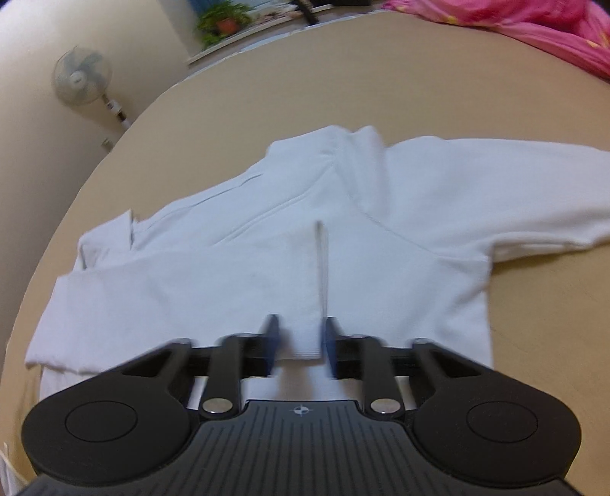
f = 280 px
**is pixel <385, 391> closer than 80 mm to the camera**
Yes

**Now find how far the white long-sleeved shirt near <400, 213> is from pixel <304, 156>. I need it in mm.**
Around 142 mm

